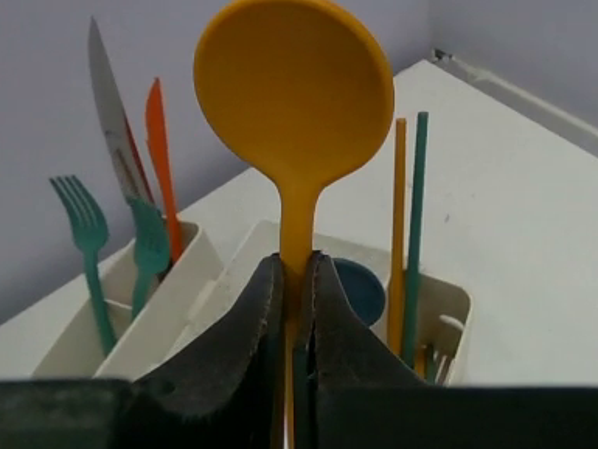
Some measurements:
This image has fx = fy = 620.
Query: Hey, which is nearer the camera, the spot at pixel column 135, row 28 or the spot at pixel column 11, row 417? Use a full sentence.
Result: Out of the spot at pixel column 135, row 28 and the spot at pixel column 11, row 417, closest to the camera is the spot at pixel column 11, row 417.
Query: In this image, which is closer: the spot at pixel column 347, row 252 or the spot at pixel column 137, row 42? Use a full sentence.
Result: Of the two, the spot at pixel column 347, row 252 and the spot at pixel column 137, row 42, the one nearest the camera is the spot at pixel column 347, row 252.
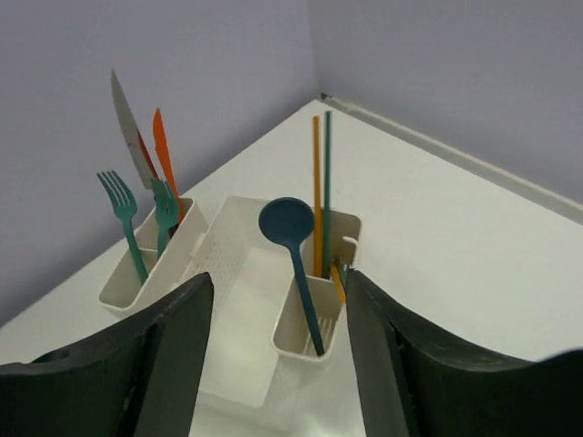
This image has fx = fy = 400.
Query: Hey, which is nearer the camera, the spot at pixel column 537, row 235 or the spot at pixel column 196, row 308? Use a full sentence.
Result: Out of the spot at pixel column 537, row 235 and the spot at pixel column 196, row 308, closest to the camera is the spot at pixel column 196, row 308.
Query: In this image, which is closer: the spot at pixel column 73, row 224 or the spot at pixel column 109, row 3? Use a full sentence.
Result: Of the two, the spot at pixel column 73, row 224 and the spot at pixel column 109, row 3, the one nearest the camera is the spot at pixel column 109, row 3.
